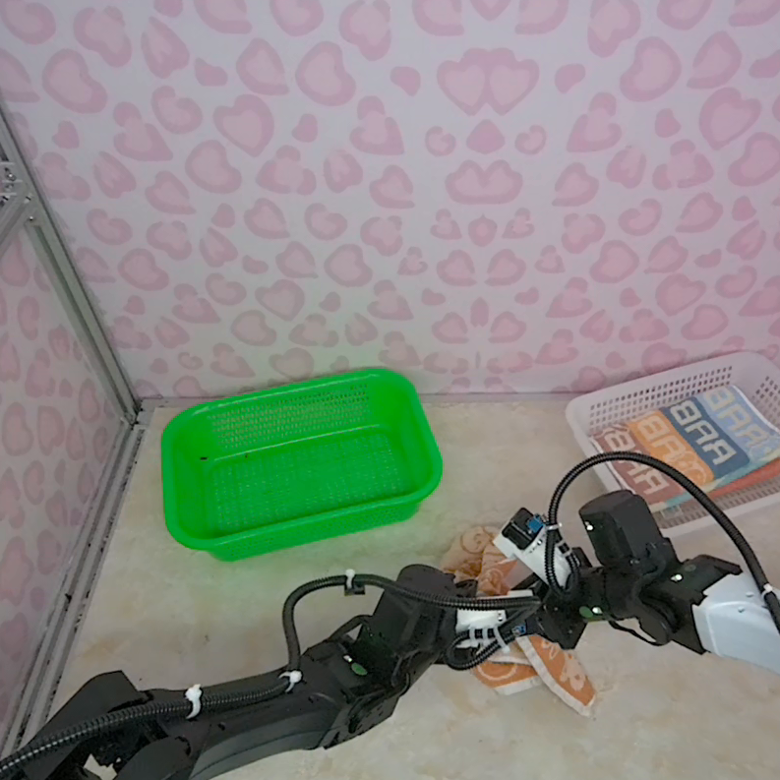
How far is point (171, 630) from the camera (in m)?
0.969
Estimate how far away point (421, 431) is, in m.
1.072
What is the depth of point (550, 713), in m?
0.886
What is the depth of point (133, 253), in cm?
105.1
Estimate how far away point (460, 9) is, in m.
0.833
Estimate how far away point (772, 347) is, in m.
1.205
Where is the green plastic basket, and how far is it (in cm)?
(245, 474), 113.6 cm
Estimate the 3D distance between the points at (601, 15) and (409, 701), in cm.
83.6
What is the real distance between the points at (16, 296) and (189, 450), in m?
0.301
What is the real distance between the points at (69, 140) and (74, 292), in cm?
22.2
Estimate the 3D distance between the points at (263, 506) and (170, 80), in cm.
56.7
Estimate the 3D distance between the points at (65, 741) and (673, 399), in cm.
95.4
